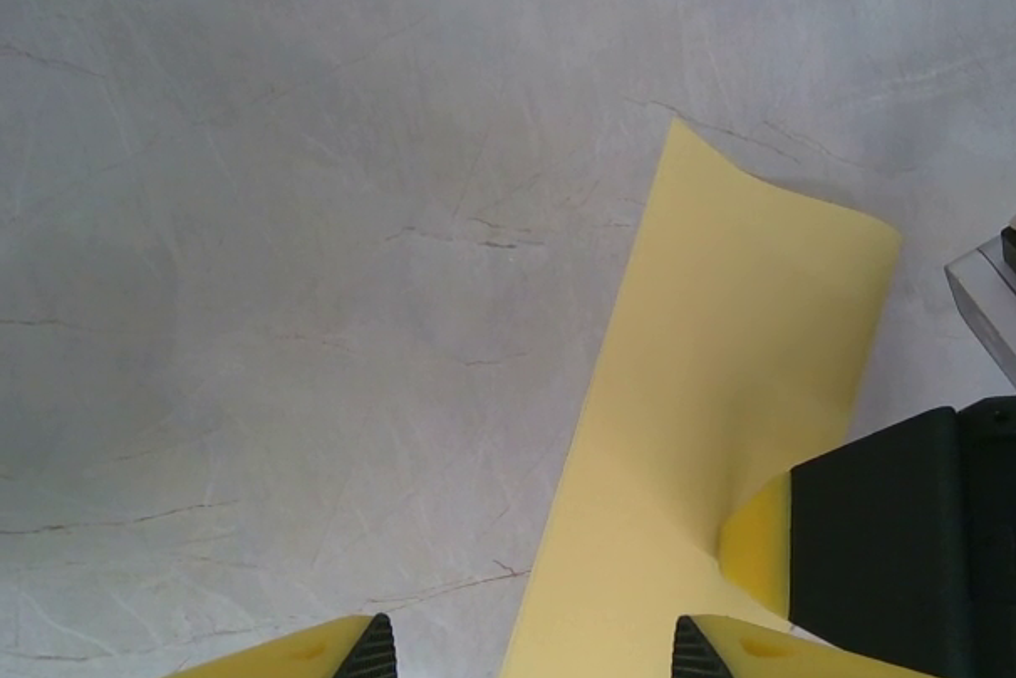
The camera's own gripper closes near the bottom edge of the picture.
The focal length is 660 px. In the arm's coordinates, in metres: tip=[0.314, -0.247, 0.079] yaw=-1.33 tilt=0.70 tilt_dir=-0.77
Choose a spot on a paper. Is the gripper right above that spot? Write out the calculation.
Paper: pixel (704, 381)
Going straight down, the gripper lands at: (366, 541)
Gap right in the picture ≈ 0.104 m
Gap up in the picture ≈ 0.030 m
Picture right, in the arm's axes = (cos(yaw), sin(yaw)) = (cos(-1.33), sin(-1.33)) = (0.238, -0.971)
Picture up, in the arm's axes = (-sin(yaw), cos(yaw)) = (0.971, 0.238)
Move = gap right * picture right + gap up * picture up = 0.104 * (0.238, -0.971) + 0.030 * (0.971, 0.238) = (0.054, -0.094) m
Target = tip + move = (0.314, -0.247) + (0.054, -0.094) = (0.368, -0.341) m
Length of the move = sqrt(0.054^2 + (-0.094)^2) = 0.108 m
Lined up (within 0.02 m)? 0.108 >= 0.02, so no
